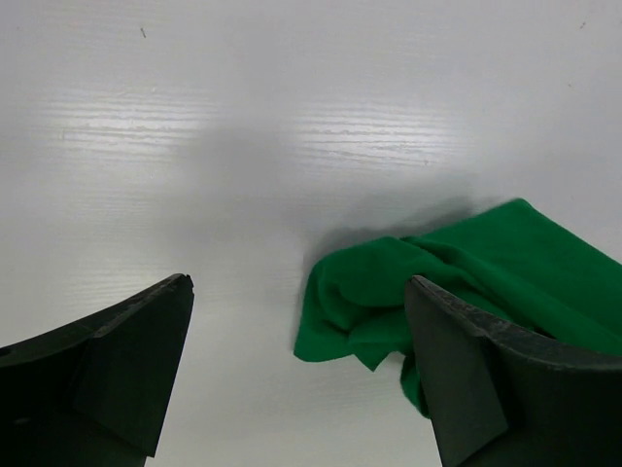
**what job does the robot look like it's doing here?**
picking up or handling a cloth

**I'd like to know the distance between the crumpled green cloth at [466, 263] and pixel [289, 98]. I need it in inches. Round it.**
7 inches

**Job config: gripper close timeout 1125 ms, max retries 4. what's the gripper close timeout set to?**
The gripper close timeout is 1125 ms.

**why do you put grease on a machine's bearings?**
Grease cuts friction and wear between the moving parts.

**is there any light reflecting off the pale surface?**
Yes, there are bright reflections on it.

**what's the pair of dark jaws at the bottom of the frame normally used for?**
They're used to grip and hold objects.

